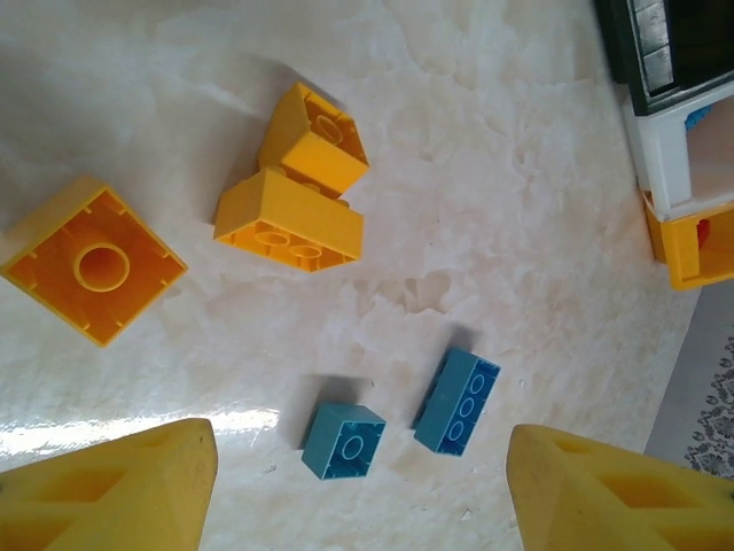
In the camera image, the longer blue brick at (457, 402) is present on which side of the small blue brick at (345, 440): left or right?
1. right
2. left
1
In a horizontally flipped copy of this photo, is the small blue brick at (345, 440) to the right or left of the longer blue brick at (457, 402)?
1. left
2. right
2
